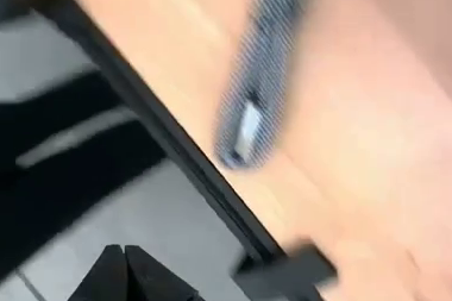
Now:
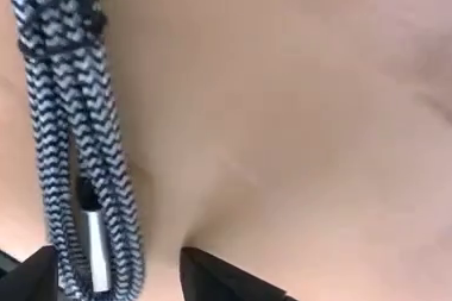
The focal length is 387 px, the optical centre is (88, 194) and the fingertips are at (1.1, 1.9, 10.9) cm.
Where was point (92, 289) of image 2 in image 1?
[239, 162]
